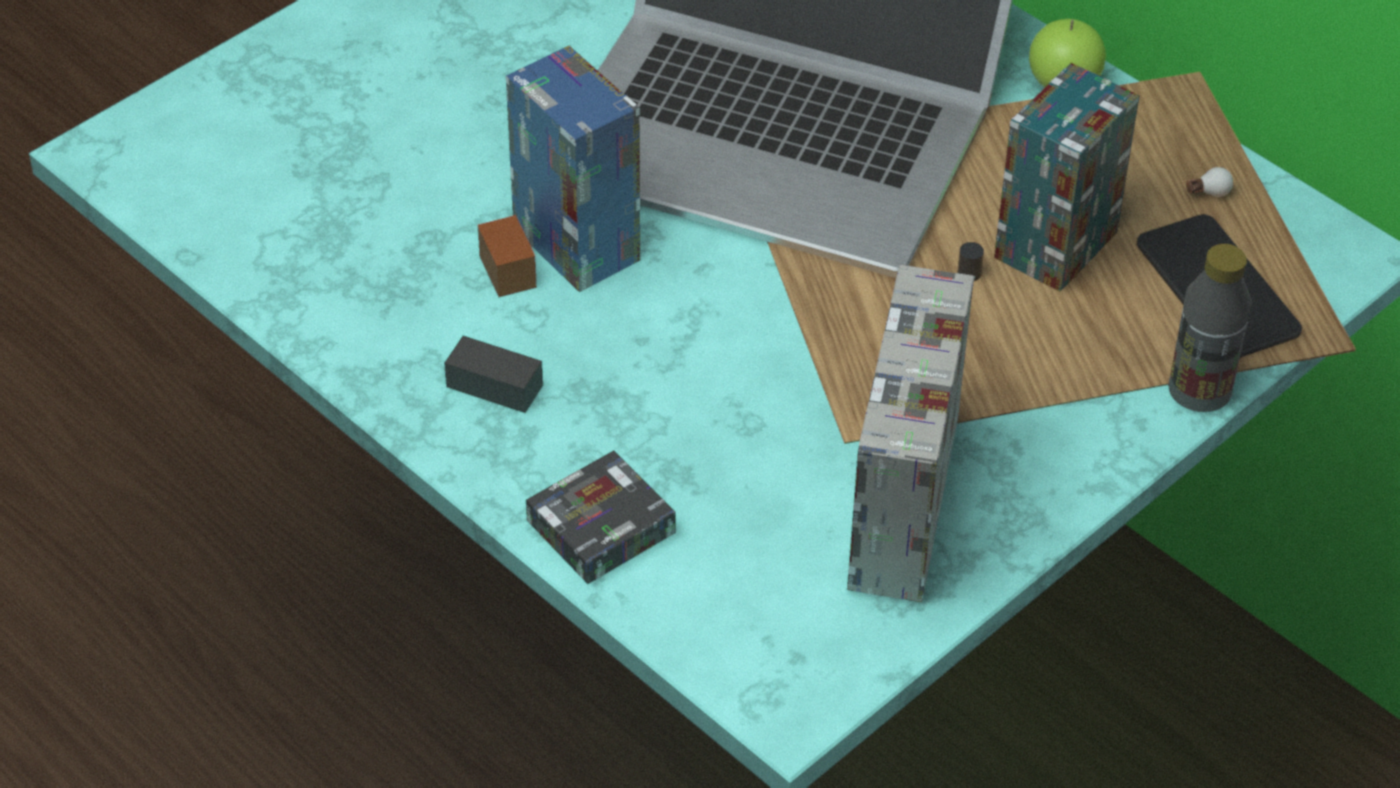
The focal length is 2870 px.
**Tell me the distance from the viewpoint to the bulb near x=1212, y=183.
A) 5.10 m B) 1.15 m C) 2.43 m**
C

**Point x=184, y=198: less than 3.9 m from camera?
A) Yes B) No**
A

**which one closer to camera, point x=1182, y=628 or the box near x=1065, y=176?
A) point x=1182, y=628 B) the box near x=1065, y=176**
B

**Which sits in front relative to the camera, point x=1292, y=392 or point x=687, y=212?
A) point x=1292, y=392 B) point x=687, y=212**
B

